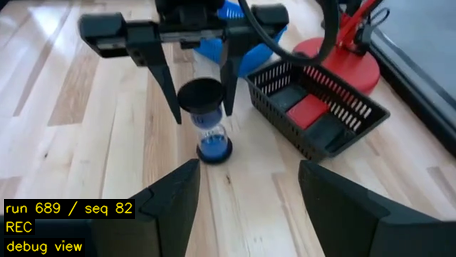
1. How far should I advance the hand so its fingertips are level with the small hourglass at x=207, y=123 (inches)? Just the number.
4.8
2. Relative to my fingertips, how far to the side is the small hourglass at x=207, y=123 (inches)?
left 1.2
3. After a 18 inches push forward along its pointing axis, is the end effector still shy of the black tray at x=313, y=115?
No.
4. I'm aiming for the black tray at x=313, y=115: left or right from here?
right
